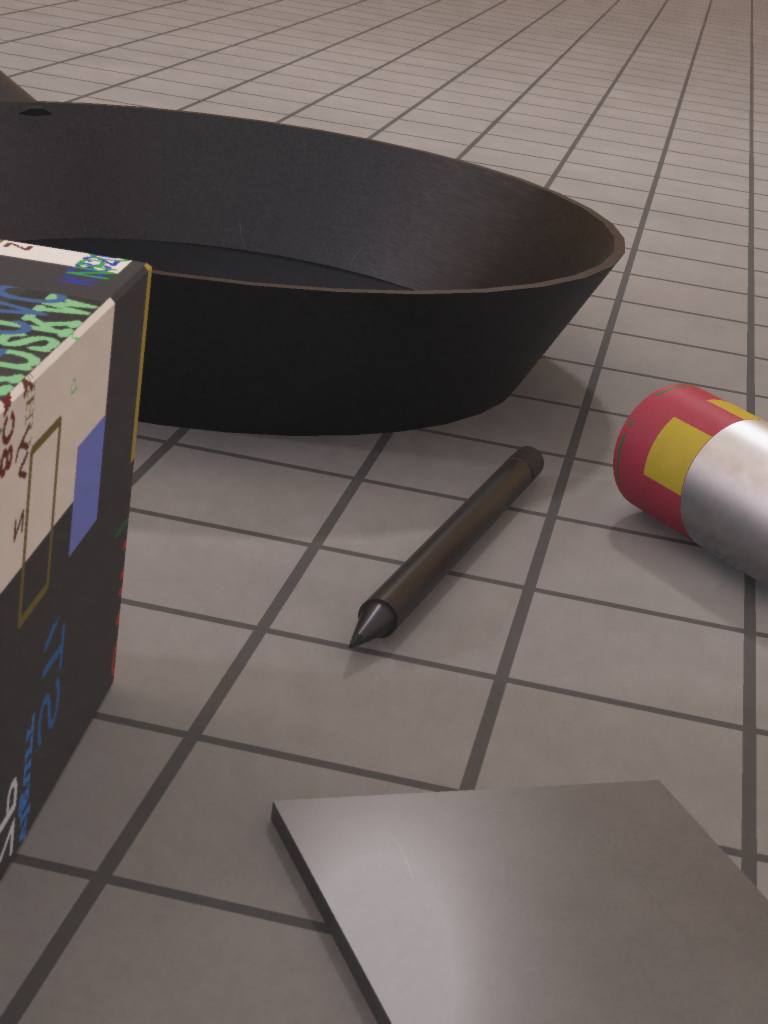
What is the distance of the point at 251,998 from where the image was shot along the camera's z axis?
25.1 cm

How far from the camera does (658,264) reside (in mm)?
736

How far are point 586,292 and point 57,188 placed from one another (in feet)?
0.693

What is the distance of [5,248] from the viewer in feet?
0.981

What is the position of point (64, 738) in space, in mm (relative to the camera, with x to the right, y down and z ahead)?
(-51, 36, 296)

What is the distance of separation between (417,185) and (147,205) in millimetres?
94

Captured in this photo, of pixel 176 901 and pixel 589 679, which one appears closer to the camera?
pixel 176 901

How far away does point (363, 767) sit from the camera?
12.42 inches

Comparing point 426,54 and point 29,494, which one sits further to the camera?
point 426,54

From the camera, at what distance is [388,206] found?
0.638 m

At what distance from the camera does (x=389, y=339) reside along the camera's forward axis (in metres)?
0.457

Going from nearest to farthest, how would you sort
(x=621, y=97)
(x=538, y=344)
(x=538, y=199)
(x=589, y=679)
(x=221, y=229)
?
(x=589, y=679), (x=538, y=344), (x=538, y=199), (x=221, y=229), (x=621, y=97)

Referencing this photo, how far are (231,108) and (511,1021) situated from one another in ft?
2.510

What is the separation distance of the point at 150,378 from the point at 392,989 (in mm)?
235

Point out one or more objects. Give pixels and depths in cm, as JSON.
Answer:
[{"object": "pen", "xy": [445, 548], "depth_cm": 39.5}]

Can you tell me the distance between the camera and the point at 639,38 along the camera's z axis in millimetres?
1617

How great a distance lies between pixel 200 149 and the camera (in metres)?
0.648

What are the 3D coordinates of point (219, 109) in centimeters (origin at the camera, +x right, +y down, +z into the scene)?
(-8.4, -20.7, 94.6)
